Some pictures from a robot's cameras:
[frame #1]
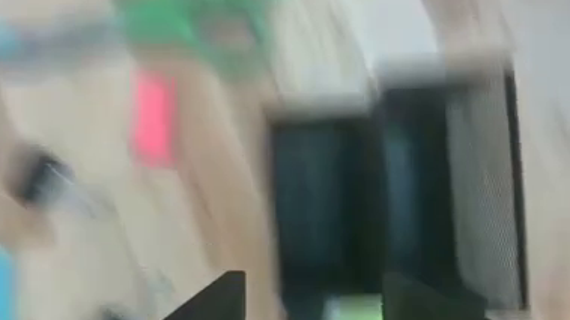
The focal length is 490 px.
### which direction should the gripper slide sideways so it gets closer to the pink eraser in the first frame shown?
Left

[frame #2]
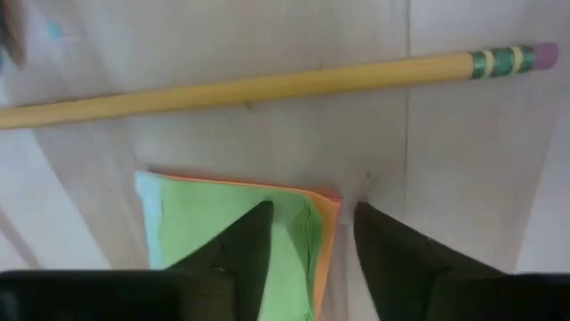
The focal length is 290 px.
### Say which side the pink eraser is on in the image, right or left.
Right

